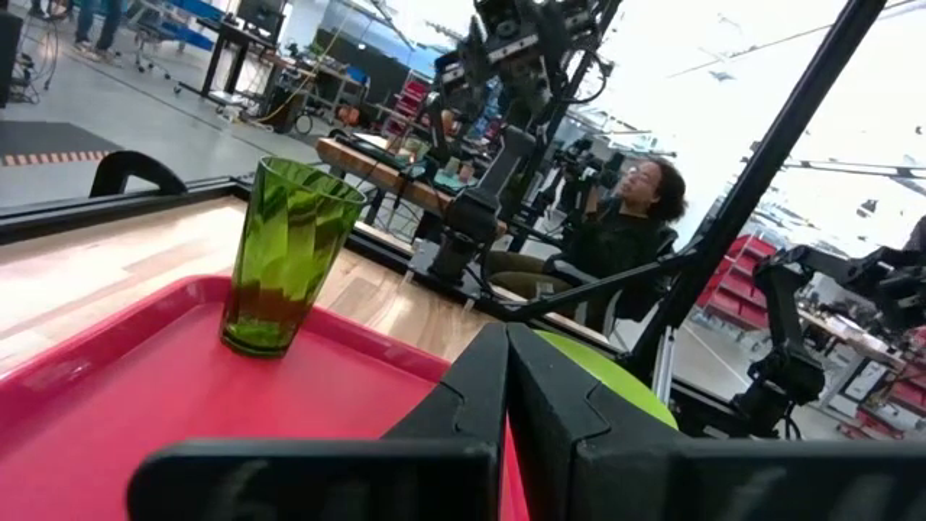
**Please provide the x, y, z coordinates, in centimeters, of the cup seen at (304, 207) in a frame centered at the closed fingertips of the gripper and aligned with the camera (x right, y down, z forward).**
(-13.6, -6.3, 25.4)

